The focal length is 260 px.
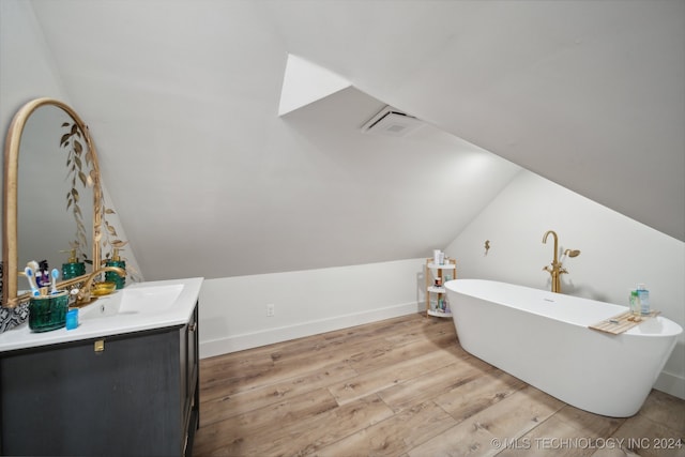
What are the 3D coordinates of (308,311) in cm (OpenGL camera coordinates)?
(-38, -95, -296)

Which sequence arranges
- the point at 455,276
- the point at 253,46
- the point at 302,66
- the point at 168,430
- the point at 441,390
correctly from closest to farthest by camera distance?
the point at 168,430 → the point at 253,46 → the point at 302,66 → the point at 441,390 → the point at 455,276

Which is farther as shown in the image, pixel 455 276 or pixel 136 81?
pixel 455 276

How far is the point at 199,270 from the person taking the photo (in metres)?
2.41

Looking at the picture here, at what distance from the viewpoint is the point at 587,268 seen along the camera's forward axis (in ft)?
7.93

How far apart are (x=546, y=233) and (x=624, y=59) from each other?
7.69 feet

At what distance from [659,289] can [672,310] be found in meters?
0.16

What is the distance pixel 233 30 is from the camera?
1.17 meters

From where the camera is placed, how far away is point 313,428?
1626 millimetres

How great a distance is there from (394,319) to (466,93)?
2.94 meters

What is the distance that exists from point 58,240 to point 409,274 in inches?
132

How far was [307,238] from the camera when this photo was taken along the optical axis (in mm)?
2539

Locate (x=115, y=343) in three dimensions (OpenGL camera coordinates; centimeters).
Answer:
(-77, -39, -88)

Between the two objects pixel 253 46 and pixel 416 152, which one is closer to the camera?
pixel 253 46

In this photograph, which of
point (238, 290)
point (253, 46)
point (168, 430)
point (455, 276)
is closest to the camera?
point (168, 430)

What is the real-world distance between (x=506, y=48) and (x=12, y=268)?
69.5 inches

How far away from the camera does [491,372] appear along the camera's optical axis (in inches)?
87.0

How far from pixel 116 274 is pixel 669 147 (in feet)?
8.38

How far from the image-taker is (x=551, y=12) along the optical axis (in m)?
0.67

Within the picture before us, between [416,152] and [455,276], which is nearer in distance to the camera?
[416,152]

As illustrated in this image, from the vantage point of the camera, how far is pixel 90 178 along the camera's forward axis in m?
1.40

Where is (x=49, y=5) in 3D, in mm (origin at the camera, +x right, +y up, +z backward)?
(-1112, 846, -991)

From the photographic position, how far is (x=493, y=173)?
2.80 metres
